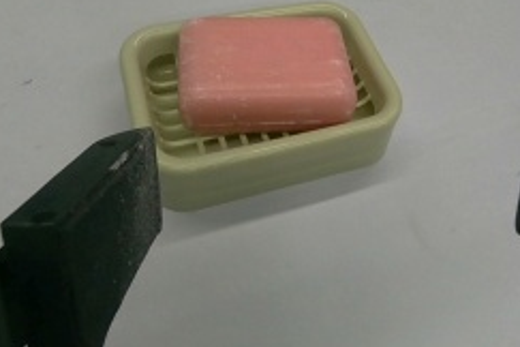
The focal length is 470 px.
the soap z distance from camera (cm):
20.1
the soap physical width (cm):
7.5
